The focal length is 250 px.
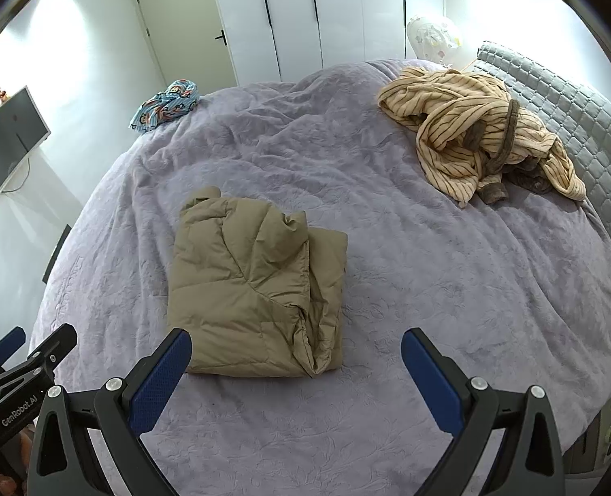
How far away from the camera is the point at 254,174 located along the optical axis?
2.159 feet

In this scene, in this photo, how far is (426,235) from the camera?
19.67 inches

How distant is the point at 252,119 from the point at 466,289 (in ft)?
2.553

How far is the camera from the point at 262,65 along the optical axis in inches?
66.82

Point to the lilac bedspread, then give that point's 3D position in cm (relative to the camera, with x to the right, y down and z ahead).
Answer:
[443, 267], at (27.9, 3.6, 44.8)

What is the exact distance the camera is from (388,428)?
285mm

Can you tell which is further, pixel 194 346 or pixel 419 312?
pixel 419 312

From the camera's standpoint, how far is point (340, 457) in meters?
0.266

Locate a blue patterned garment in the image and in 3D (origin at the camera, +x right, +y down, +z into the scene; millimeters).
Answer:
(166, 104), at (-686, -732, 959)

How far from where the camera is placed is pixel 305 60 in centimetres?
169.1

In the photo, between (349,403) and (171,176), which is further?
(171,176)

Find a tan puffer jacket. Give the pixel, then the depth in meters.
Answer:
(258, 291), 0.332 meters

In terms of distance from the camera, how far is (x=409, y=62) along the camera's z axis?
784 millimetres

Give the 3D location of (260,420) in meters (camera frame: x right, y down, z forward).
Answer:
(-0.066, 0.260, 0.308)

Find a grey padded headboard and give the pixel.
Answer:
(565, 117)

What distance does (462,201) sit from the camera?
521 millimetres

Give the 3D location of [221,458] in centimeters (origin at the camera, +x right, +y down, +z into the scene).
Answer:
(-12.6, 32.2, 26.5)

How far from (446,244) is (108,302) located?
0.777 metres

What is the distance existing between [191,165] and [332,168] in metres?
0.453

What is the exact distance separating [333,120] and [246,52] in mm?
1627

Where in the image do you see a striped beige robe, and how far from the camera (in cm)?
[476, 133], 46.5 cm

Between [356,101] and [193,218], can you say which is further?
[356,101]
